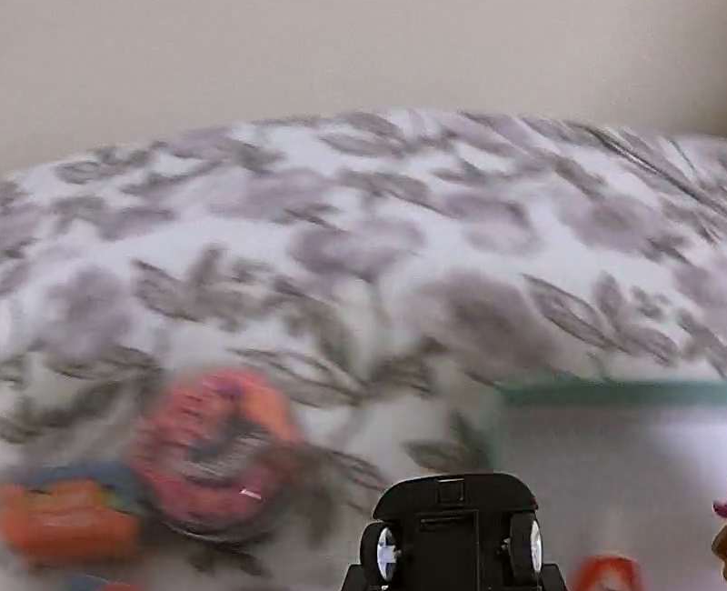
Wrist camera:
Query: How far does the camera sit from the spot at (305, 415)?
Result: 236 millimeters
Query: what depth is the spot at (627, 435) at
Result: 217 millimeters
Query: distance between the spot at (627, 435) and the spot at (30, 246)?
Result: 382 millimeters
Query: Quick sanity check: the spot at (77, 348) more than 100 millimeters out from the camera? (Y/N)
Result: Y
Query: what is distance of the spot at (237, 424) to the camera
Result: 205 millimeters
Query: How far away from the viewer does the spot at (660, 419) sit?
Result: 217 millimeters
Query: Camera-to-spot at (30, 246) range?
Result: 341 millimeters
